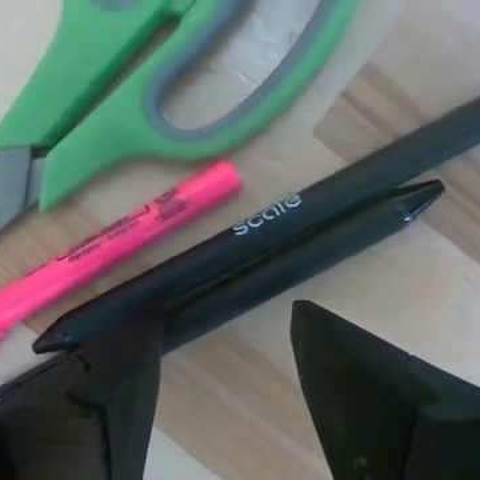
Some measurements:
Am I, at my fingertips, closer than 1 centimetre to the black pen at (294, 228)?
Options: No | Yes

No

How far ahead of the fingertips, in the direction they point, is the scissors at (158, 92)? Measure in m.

0.017 metres

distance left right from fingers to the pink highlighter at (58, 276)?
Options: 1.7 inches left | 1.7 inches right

1.7 inches left

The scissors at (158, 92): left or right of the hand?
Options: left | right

left

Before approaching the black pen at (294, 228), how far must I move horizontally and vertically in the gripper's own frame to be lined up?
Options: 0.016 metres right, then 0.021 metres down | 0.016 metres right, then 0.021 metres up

0.016 metres right, then 0.021 metres up

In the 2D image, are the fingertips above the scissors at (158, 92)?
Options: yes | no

no

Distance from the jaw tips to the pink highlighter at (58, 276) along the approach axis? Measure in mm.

7 millimetres

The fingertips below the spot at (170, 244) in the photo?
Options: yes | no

yes

